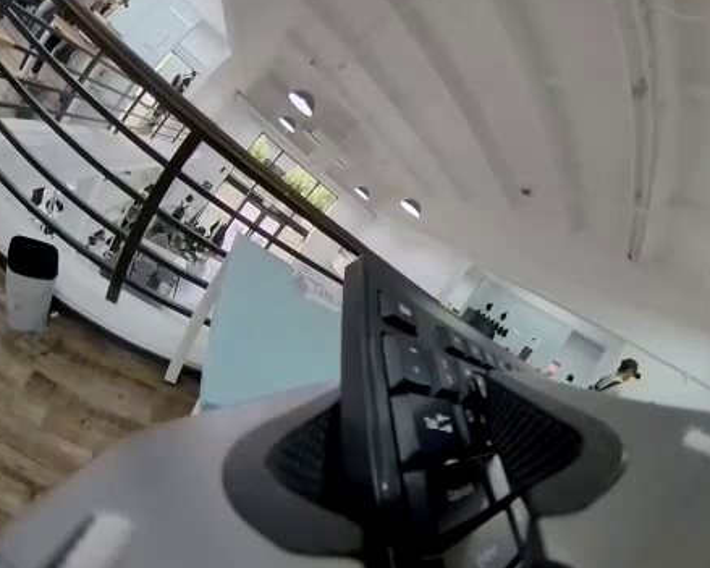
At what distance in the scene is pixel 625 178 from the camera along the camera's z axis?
1631 millimetres

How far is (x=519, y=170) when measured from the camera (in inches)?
121.43

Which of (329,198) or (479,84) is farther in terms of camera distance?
(329,198)

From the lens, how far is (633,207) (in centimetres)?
159.4

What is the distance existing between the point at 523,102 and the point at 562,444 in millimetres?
3648

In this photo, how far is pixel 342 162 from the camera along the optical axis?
6.668 metres

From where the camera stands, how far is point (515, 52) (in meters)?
1.559

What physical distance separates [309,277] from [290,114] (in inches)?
266.67

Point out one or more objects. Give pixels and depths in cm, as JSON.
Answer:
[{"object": "black keyboard", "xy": [419, 440], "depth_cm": 8.1}]

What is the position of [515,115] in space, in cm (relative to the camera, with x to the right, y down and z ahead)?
(204.3, -228.2, 232.5)

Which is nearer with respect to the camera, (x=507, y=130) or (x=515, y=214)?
(x=507, y=130)

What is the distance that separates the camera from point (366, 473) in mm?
69

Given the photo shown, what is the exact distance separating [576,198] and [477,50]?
8.575 feet

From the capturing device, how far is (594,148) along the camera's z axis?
1723 mm

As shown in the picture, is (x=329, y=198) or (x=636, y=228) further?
(x=329, y=198)

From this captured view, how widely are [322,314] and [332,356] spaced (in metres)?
0.215

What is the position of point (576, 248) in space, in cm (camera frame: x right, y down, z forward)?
(385.0, -56.1, 311.5)

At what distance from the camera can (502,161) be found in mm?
3225
